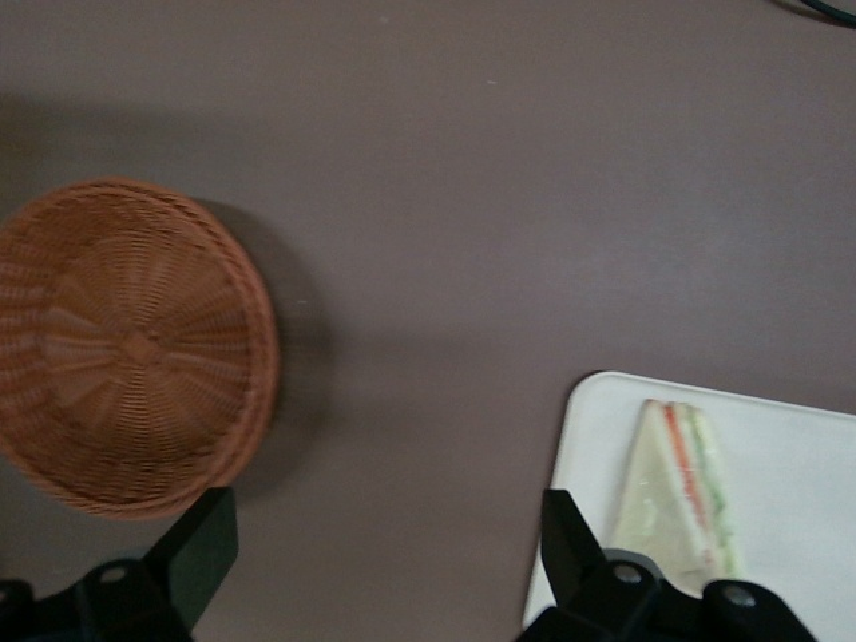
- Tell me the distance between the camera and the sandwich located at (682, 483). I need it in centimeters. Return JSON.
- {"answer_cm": 43.9}
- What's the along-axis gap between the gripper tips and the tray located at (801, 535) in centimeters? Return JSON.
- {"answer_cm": 24.3}
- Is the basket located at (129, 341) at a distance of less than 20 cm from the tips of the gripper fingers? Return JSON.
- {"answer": false}
